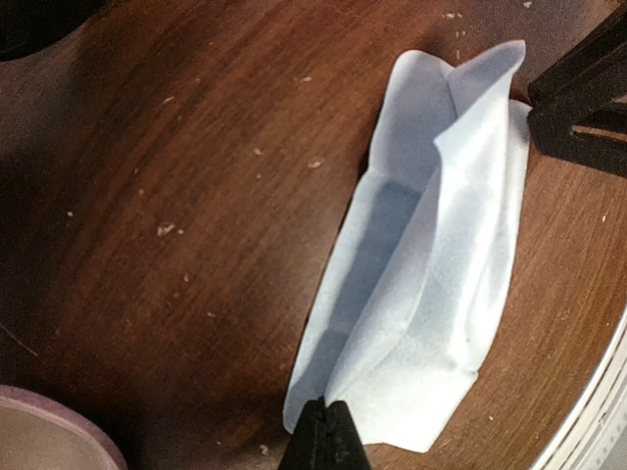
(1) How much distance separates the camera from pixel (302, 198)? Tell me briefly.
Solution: 9.1 cm.
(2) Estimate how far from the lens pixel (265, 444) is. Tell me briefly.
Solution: Approximately 9.3 cm.
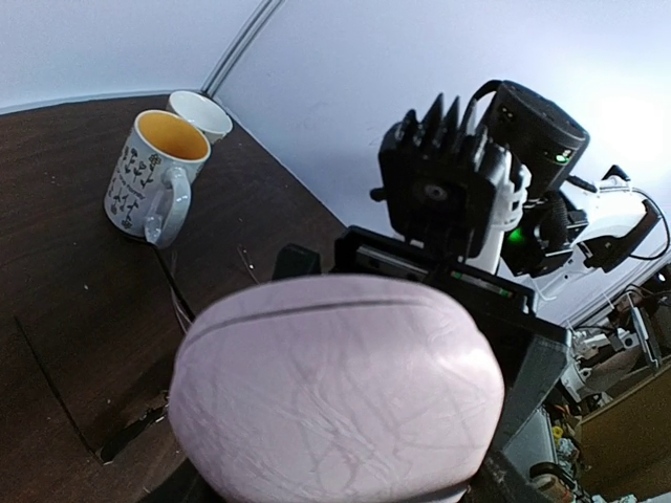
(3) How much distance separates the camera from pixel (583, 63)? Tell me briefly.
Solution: 51.2 cm.
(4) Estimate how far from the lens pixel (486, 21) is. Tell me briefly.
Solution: Approximately 54.4 cm.
